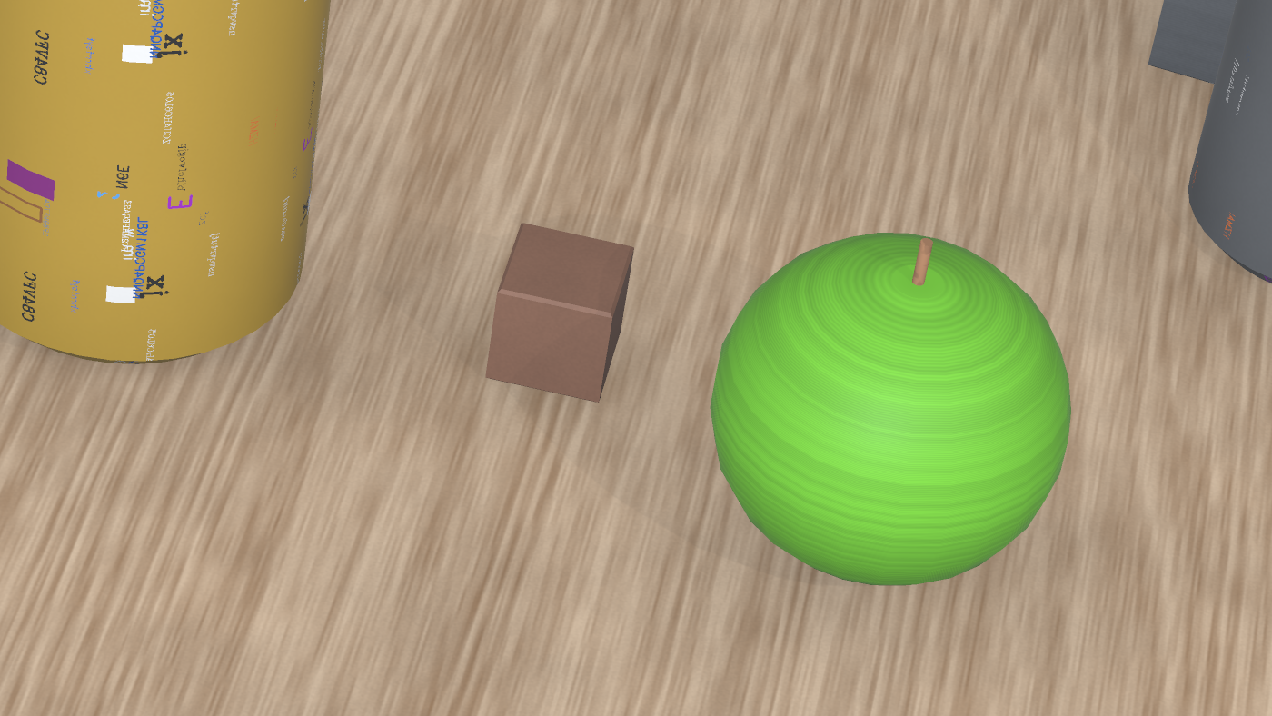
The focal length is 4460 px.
The surface at (x=1078, y=352) lies at roughly 98 centimetres from the camera.
The block seen at (x=559, y=312) lies at roughly 94 centimetres from the camera.
The surface at (x=329, y=40) lies at roughly 104 centimetres from the camera.
